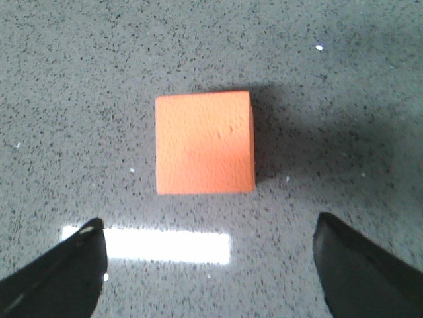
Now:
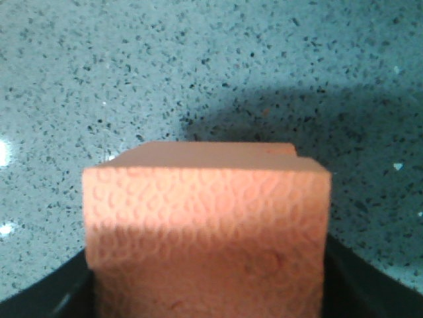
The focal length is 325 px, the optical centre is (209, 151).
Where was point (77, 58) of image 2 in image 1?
out of view
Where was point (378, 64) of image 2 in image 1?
[65, 119]
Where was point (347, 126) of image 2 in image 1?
[54, 149]
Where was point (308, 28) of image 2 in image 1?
[34, 104]
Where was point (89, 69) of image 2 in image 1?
out of view
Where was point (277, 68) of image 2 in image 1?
[22, 123]
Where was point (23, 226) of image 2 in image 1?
out of view
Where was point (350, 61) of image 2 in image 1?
[53, 118]
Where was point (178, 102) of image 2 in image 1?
out of view
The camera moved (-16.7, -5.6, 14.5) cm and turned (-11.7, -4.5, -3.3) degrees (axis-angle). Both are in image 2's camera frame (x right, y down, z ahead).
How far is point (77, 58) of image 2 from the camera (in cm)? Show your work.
In image 1: out of view, so can't triangulate
Depth by eye ≈ 16.3 cm
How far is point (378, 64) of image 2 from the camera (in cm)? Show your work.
In image 1: (65, 119)
Lens distortion: small
Without the rotation = (65, 119) rotated by (11.7, 4.5, 3.3) degrees = (93, 44)
Parallax in x = 93 - 378 = -285 px
Pixels from centre = 93 - 209 = -116 px
Depth = (focal length × move right - pixels from centre × move ahead) / parallax = (325 × (-16.7) - (-116) × 14.5) / (-285) = (-5427.5 - (-1682)) / (-285) = -3745.5 / (-285) = 13.1 cm
